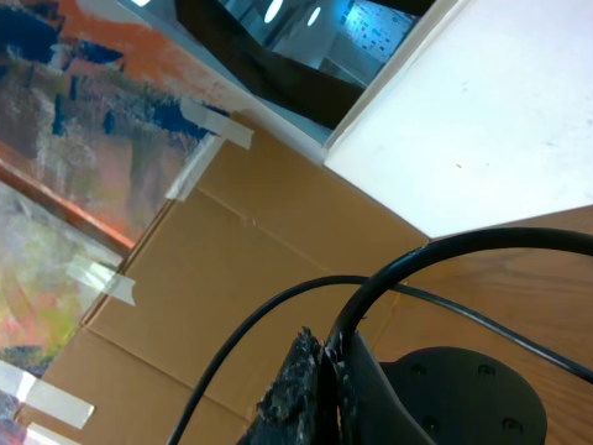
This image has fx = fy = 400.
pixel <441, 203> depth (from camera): 85 centimetres
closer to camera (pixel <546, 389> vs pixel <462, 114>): Pixel <546, 389>
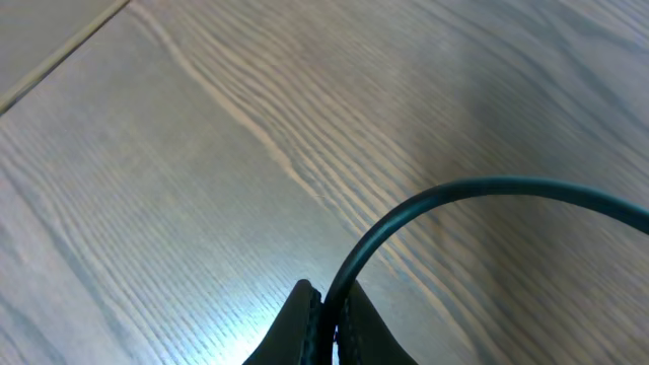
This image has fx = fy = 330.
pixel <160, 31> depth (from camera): 32 centimetres
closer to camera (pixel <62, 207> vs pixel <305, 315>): Pixel <305, 315>
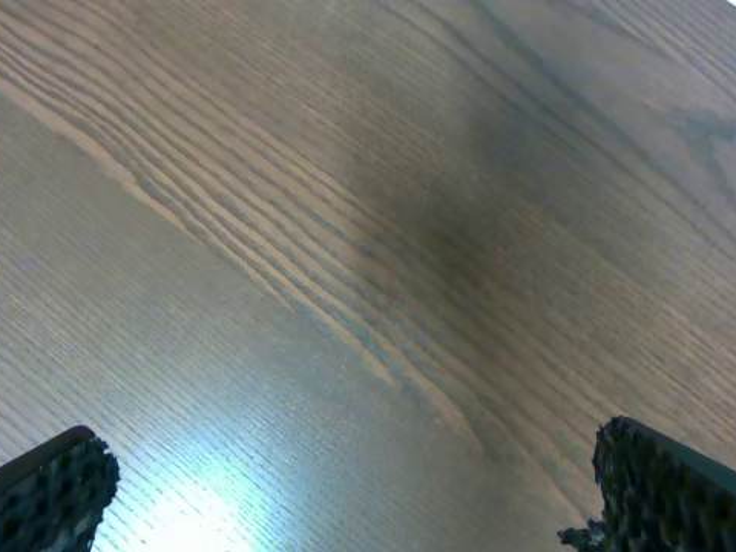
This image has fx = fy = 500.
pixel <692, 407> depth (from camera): 30 centimetres
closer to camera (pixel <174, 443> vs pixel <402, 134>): Pixel <174, 443>
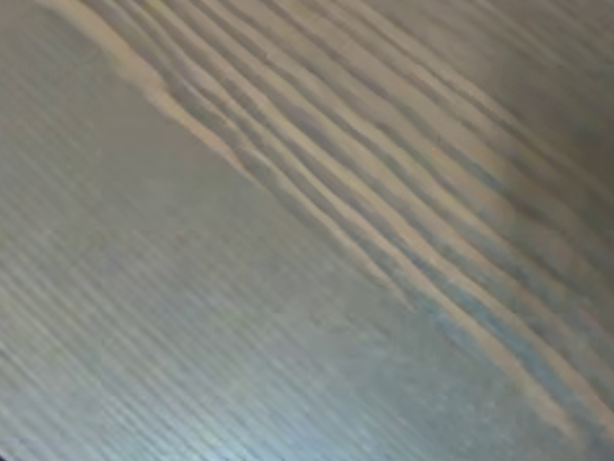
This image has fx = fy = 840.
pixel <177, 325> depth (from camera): 31 centimetres
